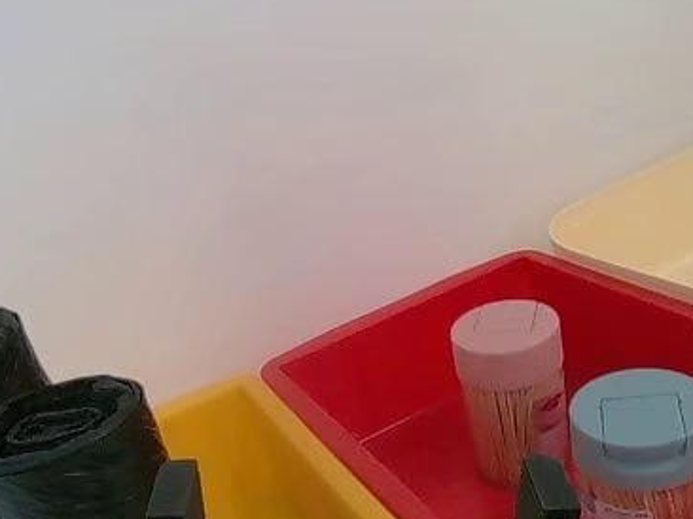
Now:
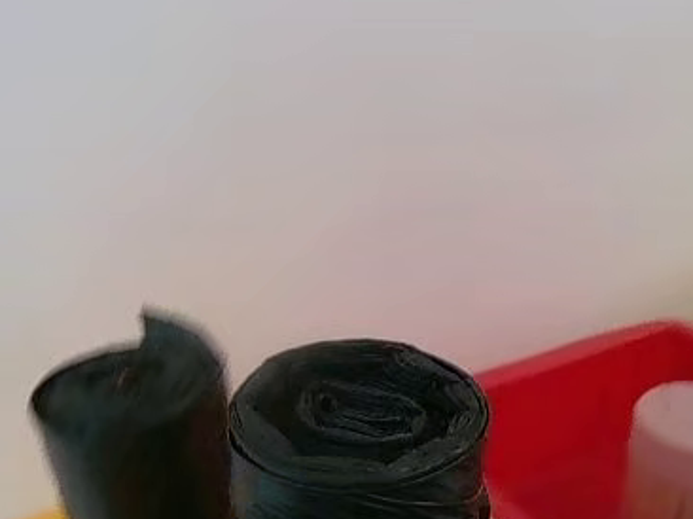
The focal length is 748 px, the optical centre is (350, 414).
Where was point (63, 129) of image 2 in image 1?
out of view
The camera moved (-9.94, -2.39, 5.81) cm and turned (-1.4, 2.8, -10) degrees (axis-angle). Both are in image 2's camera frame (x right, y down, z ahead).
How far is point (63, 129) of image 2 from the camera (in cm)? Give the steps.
Match in image 1: out of view, so can't triangulate
Estimated depth ≈ 28.5 cm
